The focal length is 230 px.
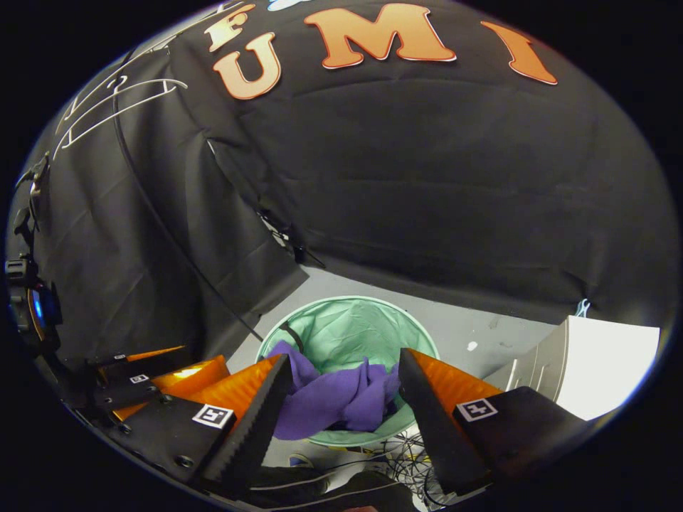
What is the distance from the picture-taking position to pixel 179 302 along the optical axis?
866 millimetres

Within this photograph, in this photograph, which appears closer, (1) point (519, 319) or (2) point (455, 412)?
(2) point (455, 412)

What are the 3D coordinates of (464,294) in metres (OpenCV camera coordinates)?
(0.527, 0.182, 0.866)

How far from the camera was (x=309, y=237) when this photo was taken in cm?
106.3

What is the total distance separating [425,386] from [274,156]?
0.916 m

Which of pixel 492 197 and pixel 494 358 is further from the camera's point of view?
pixel 494 358

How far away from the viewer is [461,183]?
1.890 feet

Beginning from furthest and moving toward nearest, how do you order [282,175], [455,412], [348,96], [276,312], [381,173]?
[276,312], [282,175], [381,173], [348,96], [455,412]

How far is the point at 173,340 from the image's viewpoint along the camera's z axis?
856mm

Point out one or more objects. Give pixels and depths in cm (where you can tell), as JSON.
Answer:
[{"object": "clothes", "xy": [336, 398]}, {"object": "hamper", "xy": [351, 327], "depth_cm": 54.4}, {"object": "white cabinet", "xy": [593, 363]}]

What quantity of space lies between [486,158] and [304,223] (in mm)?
785

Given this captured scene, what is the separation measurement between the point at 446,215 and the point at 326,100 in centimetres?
56.1

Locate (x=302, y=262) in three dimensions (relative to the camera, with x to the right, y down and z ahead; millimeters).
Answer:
(-222, 44, 1295)

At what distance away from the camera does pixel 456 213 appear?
0.654m

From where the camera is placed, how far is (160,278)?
30.58 inches

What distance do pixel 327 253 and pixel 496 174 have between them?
819 mm

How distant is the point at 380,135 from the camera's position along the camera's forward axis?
57.5cm

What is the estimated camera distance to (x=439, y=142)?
52.1 cm
